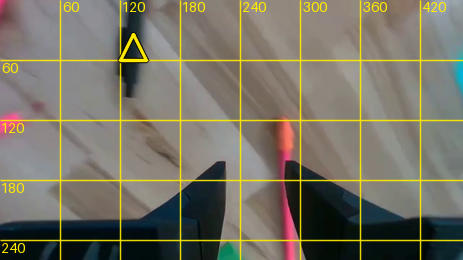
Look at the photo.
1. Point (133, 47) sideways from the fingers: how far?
Left 0.076 m
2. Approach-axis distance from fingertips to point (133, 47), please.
0.060 m
